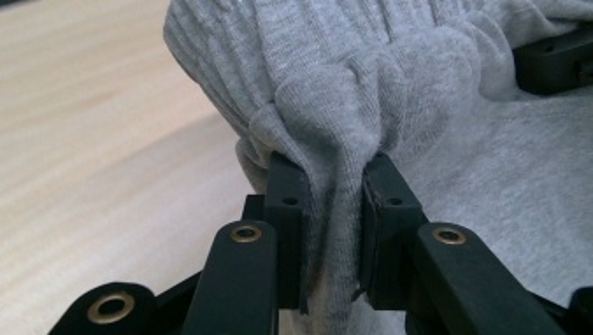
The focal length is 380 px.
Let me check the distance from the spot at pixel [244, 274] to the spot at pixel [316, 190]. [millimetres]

About 35 millimetres.

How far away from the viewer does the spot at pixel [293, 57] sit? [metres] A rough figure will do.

Roughly 0.10 metres from the viewpoint.

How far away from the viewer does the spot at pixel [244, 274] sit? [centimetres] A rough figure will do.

6 centimetres or so.

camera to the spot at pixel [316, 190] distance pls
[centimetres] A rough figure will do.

Depth: 9 centimetres.

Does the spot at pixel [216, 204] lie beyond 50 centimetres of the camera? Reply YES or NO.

NO

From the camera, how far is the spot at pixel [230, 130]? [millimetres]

The depth is 242 millimetres.

